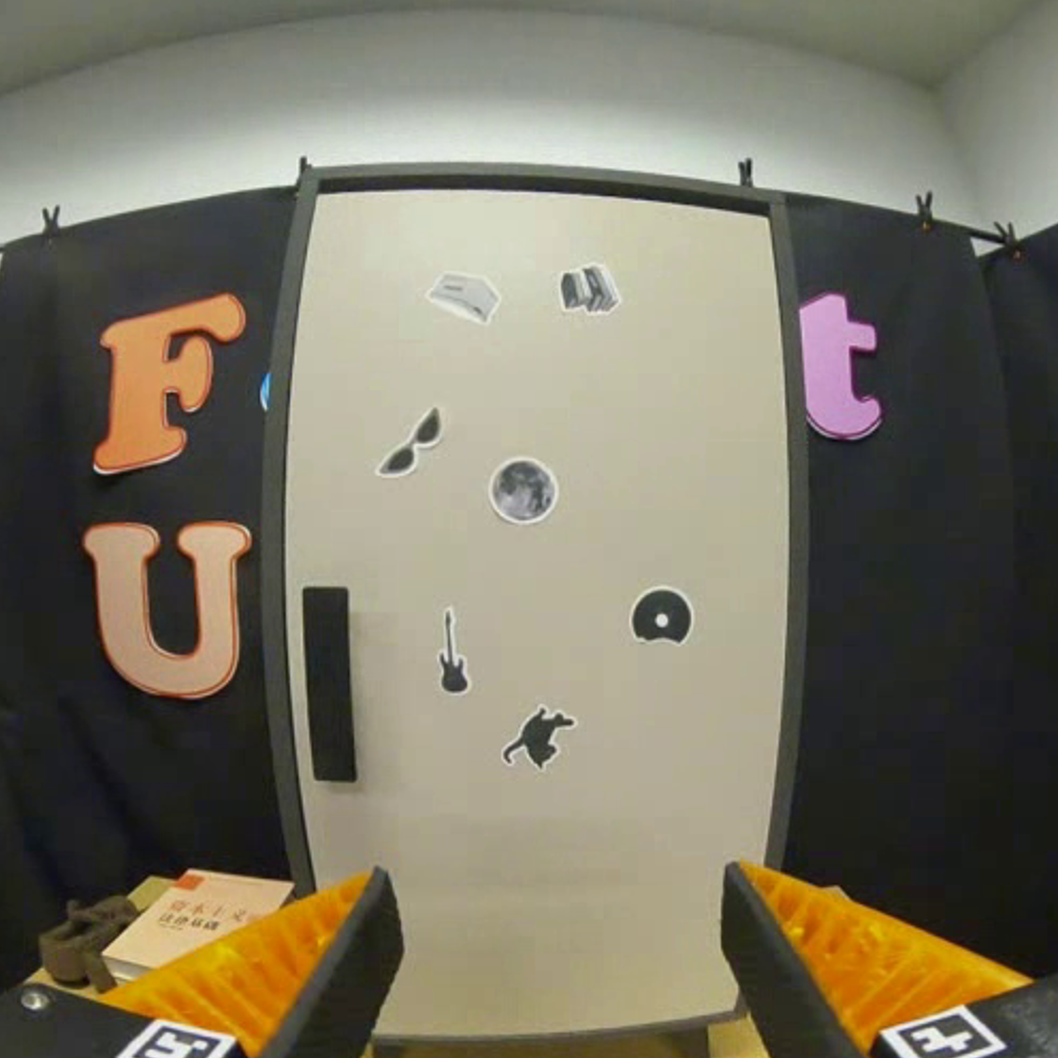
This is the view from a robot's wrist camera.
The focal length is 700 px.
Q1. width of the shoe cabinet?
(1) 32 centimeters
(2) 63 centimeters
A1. (1) 32 centimeters

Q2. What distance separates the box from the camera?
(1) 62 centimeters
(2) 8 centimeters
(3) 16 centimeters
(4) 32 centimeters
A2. (1) 62 centimeters

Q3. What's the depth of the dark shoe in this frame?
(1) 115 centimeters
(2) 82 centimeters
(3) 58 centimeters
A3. (3) 58 centimeters

